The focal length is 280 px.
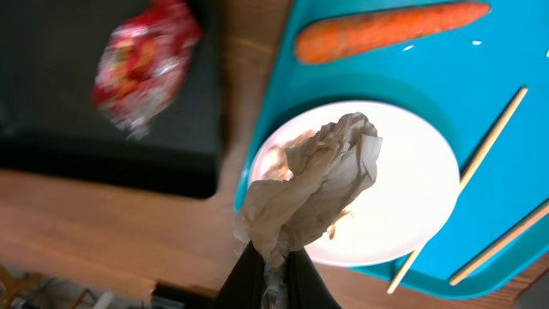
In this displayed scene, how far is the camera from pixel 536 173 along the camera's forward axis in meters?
0.24

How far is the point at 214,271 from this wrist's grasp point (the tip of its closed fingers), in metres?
0.32

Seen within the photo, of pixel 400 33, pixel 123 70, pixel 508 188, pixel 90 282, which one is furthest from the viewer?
pixel 90 282

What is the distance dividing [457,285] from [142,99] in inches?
15.29

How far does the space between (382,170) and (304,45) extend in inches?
5.17

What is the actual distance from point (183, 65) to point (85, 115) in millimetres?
137

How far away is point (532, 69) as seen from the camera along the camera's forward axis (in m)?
0.20

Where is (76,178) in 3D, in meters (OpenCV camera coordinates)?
(-0.198, 0.023, 0.275)

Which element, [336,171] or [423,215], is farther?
[423,215]

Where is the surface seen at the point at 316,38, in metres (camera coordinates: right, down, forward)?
(0.028, -0.080, 0.189)

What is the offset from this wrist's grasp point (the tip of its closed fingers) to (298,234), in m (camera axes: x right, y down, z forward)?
(0.008, -0.009, -0.010)

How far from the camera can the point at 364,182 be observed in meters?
0.09

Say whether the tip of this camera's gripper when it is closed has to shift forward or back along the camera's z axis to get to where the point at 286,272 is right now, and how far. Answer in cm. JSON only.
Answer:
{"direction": "back", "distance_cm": 2.0}

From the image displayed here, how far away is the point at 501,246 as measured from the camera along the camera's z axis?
0.933ft

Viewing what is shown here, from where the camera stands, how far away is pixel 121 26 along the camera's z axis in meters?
0.23

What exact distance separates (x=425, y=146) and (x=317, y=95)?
9.7 centimetres

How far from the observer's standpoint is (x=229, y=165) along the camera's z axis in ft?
0.94

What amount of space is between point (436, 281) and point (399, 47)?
274 mm

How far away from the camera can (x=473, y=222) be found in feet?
0.92

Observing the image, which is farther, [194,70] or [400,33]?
[194,70]

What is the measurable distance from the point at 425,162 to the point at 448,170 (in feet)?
0.06

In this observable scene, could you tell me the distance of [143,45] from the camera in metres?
0.22

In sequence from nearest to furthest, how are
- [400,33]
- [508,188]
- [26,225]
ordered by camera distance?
[400,33]
[508,188]
[26,225]

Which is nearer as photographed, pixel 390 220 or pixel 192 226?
pixel 390 220

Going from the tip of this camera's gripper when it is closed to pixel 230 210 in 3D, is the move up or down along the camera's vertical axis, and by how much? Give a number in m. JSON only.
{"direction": "down", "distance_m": 0.030}

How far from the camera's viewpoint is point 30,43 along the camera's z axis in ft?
0.82

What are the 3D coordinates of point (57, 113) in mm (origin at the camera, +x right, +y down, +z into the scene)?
(-224, -43, 283)
